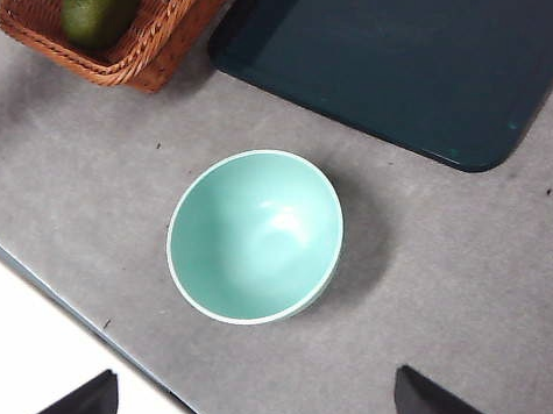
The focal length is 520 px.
To slip past the avocado without contact, should the gripper travel along the right or left part of the frame? -> right
Taking the gripper as zero, is the avocado's sideways error toward the camera's right or left? -> left
